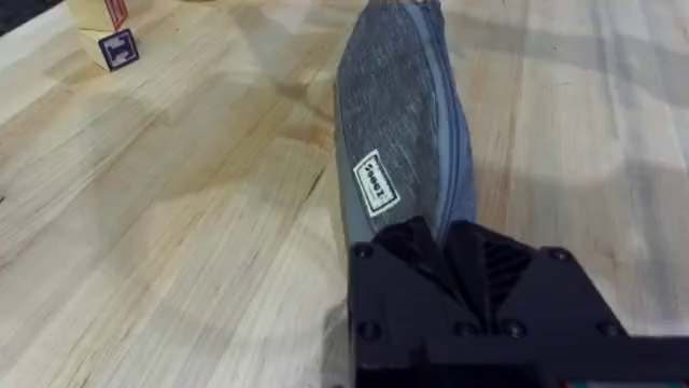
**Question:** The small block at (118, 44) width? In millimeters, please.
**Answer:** 28 millimetres

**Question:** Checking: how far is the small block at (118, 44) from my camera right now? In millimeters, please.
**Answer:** 323 millimetres

